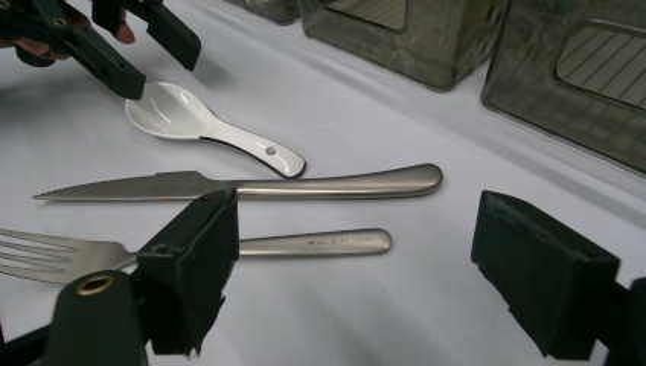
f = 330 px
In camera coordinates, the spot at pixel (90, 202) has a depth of 19.4 centimeters.
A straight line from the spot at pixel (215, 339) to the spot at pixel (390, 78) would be 19.4 centimeters long.
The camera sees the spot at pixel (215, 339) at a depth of 13.4 centimeters.
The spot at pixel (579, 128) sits 16.8 centimeters from the camera.
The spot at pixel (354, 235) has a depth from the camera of 15.5 centimeters.
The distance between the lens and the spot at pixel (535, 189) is 15.9 centimeters.
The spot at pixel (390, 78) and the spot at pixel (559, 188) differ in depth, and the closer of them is the spot at pixel (559, 188).
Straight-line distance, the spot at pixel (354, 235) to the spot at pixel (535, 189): 9.1 centimeters.
